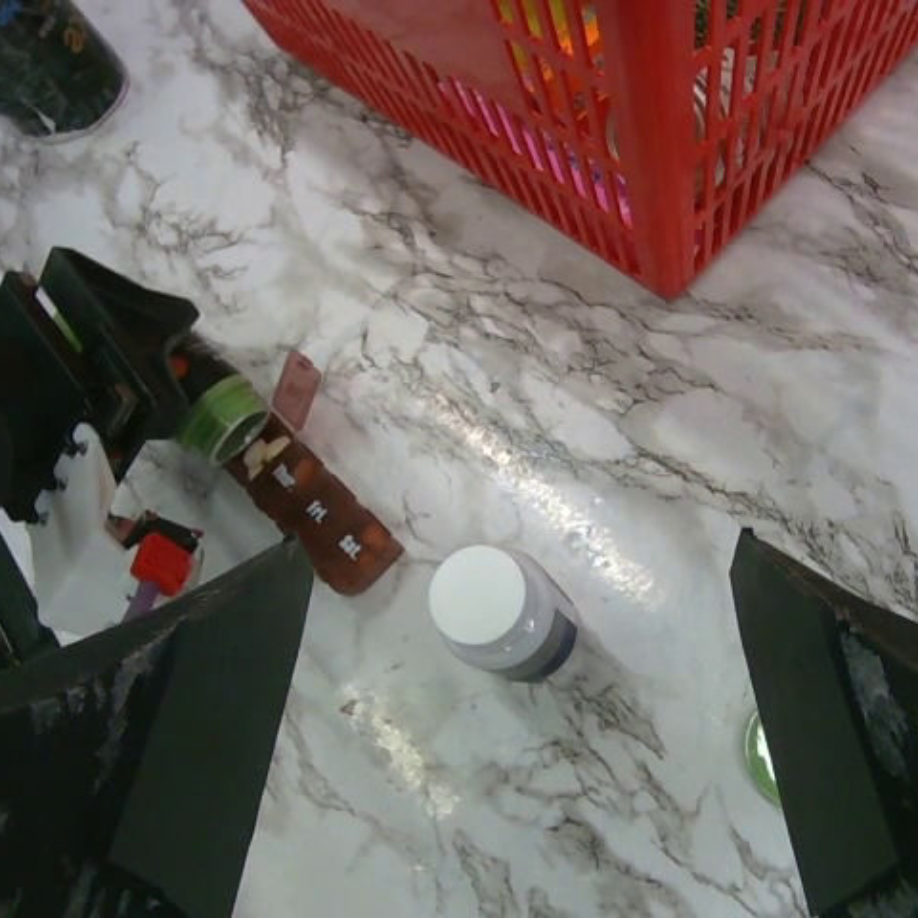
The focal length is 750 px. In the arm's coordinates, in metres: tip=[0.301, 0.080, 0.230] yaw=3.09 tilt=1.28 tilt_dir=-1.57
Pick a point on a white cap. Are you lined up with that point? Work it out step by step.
White cap: pixel (477, 593)
Going straight down, the gripper lands at: (622, 688)
Error right in the image ≈ -0.045 m
Error up in the image ≈ 0.027 m
Image right, in the arm's axes = (cos(yaw), sin(yaw)) = (cos(3.09), sin(3.09)) = (-0.999, 0.052)
Image up, in the arm's axes = (-sin(yaw), cos(yaw)) = (-0.052, -0.999)
Move = error right * image right + error up * image up = -0.045 * (-0.999, 0.052) + 0.027 * (-0.052, -0.999) = (0.044, -0.029) m
Target = tip + move = (0.301, 0.080) + (0.044, -0.029) = (0.345, 0.051) m
Distance to move = sqrt(0.044^2 + (-0.029)^2) = 0.053 m
Lined up (within 0.02 m)? 0.053 >= 0.02, so no
